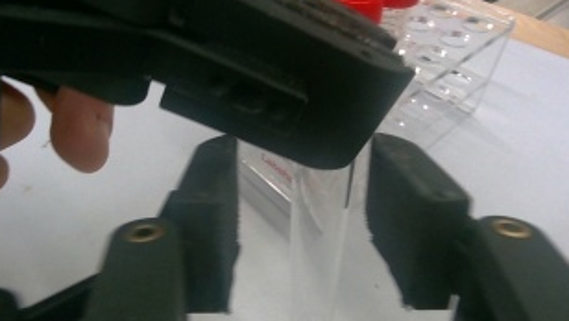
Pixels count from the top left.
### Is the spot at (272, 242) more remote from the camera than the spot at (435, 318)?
yes

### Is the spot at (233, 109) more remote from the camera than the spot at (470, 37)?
no

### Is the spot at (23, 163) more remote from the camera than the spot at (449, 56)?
yes

